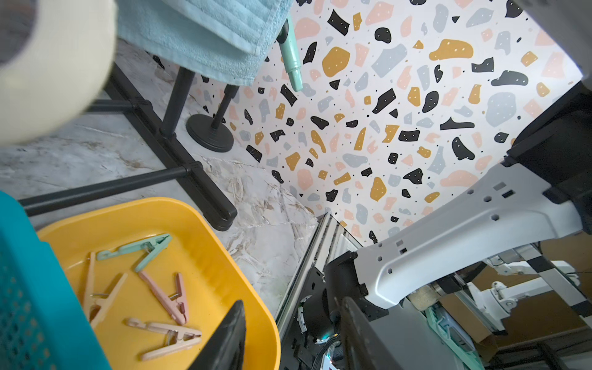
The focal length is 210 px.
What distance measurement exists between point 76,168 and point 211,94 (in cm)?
42.2

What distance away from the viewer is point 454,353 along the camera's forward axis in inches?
23.12

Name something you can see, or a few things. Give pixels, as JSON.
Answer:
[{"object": "yellow tray", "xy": [231, 256]}]

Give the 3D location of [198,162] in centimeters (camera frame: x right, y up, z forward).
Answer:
(-17.4, 5.1, 38.3)

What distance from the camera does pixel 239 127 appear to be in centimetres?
64.2

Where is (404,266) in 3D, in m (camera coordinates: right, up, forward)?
(0.128, -0.080, 0.238)

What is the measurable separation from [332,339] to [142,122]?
1.580 ft

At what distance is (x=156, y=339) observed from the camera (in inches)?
9.00

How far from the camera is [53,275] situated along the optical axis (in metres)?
0.140

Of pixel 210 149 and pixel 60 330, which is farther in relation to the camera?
pixel 210 149

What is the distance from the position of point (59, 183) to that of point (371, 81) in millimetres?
589

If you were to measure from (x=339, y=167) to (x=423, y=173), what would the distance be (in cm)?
21.2

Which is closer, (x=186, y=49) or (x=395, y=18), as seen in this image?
(x=186, y=49)

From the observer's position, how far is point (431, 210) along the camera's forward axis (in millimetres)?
558

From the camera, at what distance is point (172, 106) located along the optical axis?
1.138ft

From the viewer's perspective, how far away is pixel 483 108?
44.8cm

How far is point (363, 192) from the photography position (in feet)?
1.966

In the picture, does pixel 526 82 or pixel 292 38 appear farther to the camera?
pixel 526 82
